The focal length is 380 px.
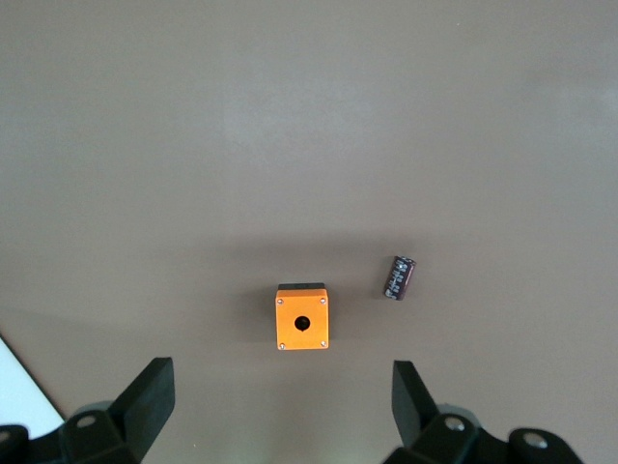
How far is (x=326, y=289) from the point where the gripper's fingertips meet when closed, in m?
0.413

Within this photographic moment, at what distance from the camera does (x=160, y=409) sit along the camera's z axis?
0.456ft

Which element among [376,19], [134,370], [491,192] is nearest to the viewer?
[376,19]

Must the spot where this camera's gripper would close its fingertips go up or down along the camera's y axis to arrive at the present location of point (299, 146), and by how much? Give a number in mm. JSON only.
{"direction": "up", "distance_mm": 184}

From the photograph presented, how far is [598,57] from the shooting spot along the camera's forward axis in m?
0.524

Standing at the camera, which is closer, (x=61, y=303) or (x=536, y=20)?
(x=536, y=20)

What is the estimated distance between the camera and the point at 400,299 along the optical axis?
553 millimetres

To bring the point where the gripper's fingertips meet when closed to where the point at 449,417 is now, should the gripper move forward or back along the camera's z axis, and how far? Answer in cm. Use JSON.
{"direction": "back", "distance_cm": 5.2}

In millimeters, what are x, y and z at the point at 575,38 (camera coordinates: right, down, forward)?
(369, -273, 519)

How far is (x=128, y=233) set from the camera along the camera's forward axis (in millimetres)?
552

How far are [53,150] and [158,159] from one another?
150 mm

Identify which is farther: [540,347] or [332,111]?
[540,347]

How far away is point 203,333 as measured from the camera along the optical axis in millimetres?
582

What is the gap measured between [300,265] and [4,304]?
1.501 ft

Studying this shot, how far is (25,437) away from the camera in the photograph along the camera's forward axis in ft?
0.368

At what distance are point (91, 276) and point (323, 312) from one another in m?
0.356

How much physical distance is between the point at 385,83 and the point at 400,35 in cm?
6.7

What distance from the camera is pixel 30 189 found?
53.7cm

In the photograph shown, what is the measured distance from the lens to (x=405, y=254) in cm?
56.8

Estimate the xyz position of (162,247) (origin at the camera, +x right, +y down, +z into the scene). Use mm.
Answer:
(-222, 22, 557)

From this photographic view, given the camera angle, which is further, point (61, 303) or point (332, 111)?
point (61, 303)

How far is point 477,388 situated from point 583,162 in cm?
38.7

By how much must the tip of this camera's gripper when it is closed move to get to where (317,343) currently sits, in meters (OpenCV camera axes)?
(0.019, 0.095, 0.361)

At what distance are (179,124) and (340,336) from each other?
1.307ft

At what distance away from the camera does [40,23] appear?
499 mm

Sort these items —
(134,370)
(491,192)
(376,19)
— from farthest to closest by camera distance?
(134,370) > (491,192) > (376,19)

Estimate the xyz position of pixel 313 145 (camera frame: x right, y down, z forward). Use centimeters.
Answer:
(0.3, -12.6, 53.6)
